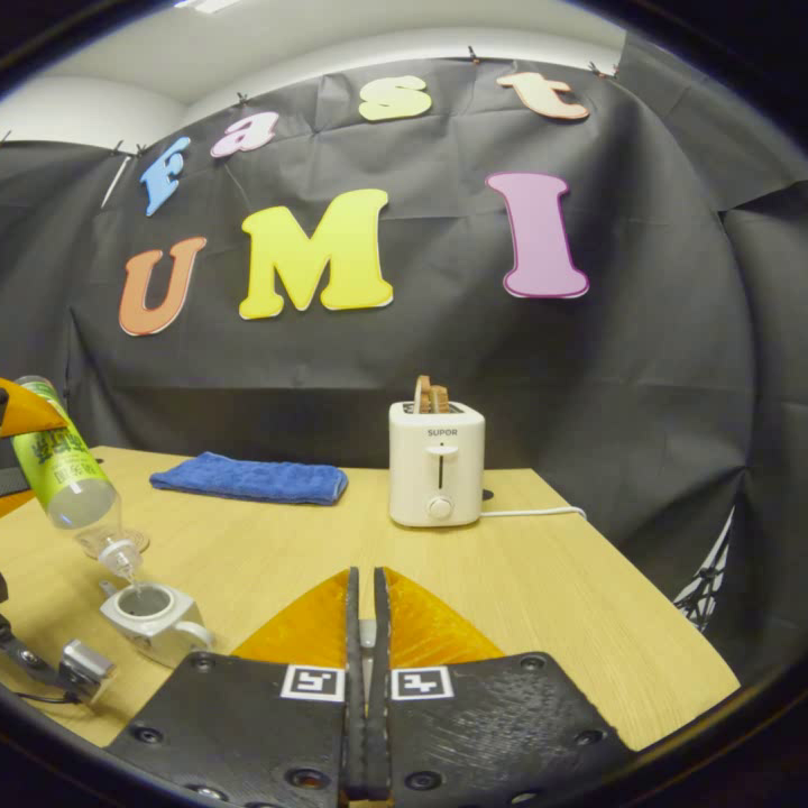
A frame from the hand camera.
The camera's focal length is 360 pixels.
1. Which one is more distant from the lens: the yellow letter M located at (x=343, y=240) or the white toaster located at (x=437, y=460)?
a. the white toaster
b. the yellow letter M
b
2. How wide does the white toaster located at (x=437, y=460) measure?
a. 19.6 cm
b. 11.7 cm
b
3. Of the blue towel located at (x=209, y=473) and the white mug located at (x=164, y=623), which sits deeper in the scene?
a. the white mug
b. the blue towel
b
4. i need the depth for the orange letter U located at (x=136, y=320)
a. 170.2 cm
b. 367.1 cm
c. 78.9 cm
c
